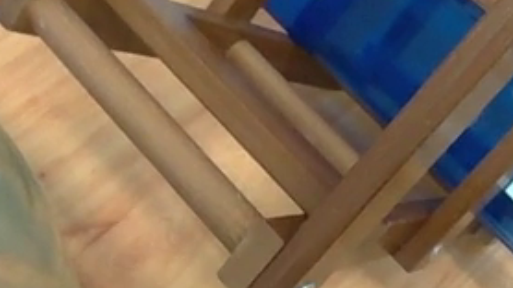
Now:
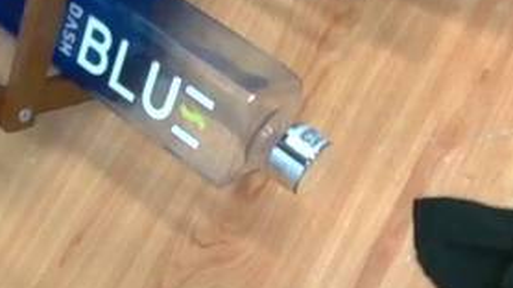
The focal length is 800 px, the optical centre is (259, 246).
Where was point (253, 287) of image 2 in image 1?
out of view
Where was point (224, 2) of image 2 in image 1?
out of view
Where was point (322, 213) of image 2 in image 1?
out of view
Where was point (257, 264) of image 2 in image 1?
out of view
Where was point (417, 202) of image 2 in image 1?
out of view
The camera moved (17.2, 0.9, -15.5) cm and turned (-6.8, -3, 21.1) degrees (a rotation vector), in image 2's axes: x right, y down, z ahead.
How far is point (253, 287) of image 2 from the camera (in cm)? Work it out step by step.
Match in image 1: out of view, so can't triangulate
Estimated depth ≈ 48.3 cm
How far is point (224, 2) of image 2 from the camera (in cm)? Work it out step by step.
Match in image 1: out of view, so can't triangulate
Estimated depth ≈ 55.0 cm
